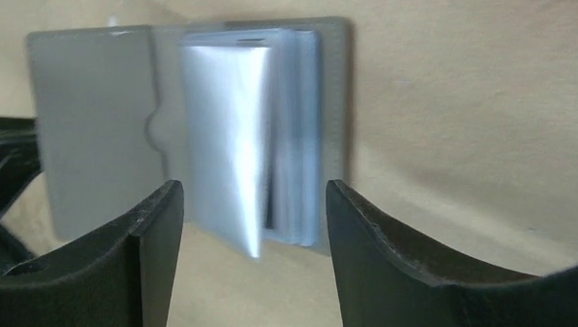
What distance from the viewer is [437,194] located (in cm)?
17.1

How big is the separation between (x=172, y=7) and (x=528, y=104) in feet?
0.529

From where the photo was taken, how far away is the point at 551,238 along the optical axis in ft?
0.515

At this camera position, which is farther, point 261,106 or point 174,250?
point 261,106

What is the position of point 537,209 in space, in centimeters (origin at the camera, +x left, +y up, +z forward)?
(-8.7, -1.6, 15.6)

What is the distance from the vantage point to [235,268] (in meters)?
0.239

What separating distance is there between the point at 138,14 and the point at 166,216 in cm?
14.4

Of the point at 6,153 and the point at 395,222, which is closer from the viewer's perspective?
the point at 395,222

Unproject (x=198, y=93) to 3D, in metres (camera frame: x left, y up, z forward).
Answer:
(0.042, 0.032, 0.192)

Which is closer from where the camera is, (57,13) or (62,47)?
(62,47)

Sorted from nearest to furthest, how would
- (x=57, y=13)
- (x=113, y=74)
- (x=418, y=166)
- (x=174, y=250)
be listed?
(x=174, y=250) → (x=418, y=166) → (x=113, y=74) → (x=57, y=13)

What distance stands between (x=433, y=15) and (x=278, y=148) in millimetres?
80

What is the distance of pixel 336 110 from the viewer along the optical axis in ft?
0.591

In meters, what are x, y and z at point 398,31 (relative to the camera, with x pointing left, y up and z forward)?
(-0.040, 0.049, 0.159)

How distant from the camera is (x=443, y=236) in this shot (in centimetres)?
17.5

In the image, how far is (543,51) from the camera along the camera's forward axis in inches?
5.51

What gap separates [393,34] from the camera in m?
0.160

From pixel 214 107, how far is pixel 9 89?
8.23 inches

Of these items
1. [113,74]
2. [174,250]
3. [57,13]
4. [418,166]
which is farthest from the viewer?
[57,13]

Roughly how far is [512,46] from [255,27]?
3.93 inches

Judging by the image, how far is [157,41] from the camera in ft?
0.651

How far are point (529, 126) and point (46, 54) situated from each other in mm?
199

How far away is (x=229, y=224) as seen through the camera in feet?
0.663
